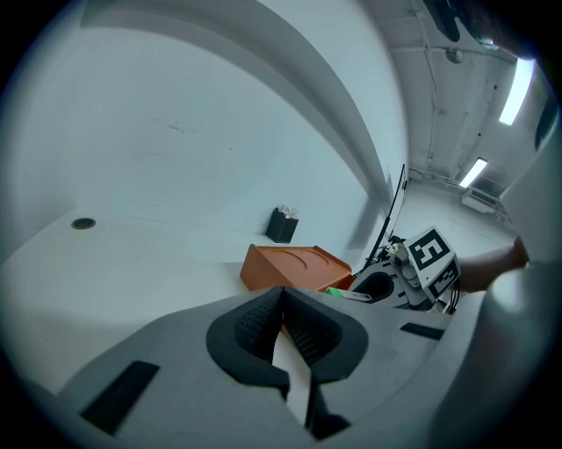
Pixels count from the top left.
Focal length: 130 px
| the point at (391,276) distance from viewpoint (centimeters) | 18 |
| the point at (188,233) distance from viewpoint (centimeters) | 43 |
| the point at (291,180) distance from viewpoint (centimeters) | 72 |
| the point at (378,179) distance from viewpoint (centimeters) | 144 |
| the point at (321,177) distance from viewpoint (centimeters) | 87 |
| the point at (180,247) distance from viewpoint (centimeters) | 34 |
